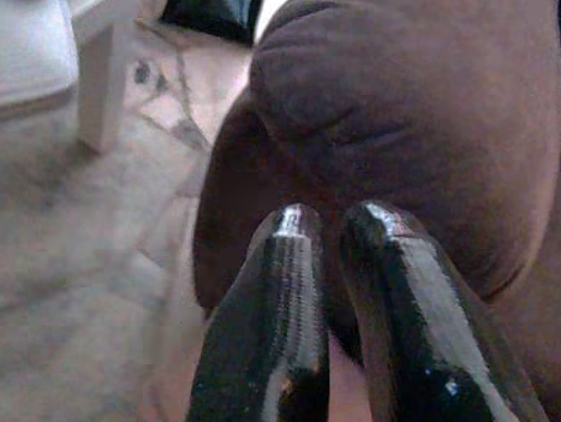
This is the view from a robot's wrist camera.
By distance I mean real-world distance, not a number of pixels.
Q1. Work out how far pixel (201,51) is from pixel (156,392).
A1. 26.4 inches

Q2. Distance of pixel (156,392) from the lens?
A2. 21.6 inches

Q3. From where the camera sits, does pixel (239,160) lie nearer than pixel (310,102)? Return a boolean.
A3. false

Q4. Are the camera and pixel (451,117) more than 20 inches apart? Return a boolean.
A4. false

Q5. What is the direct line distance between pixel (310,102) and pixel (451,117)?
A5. 3.2 inches

